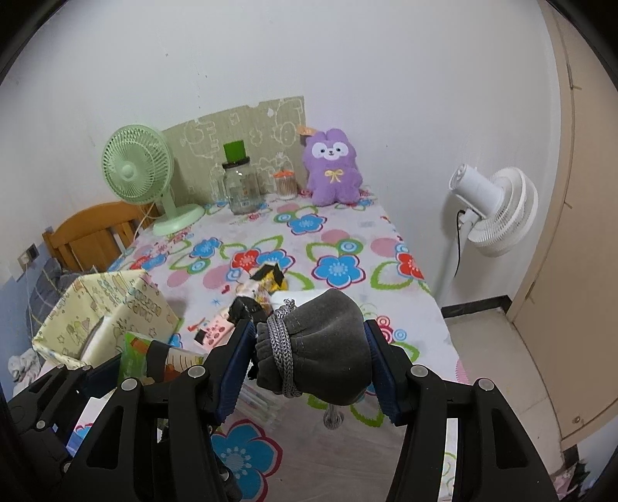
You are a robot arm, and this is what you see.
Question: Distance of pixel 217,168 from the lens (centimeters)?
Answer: Roughly 64.9 cm.

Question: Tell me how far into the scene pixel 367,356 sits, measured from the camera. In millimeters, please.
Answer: Roughly 94 mm.

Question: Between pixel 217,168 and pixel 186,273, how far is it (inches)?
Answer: Roughly 15.8 in.

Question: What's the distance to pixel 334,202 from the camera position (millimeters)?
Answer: Roughly 572 mm.

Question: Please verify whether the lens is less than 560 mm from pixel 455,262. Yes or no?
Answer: No.

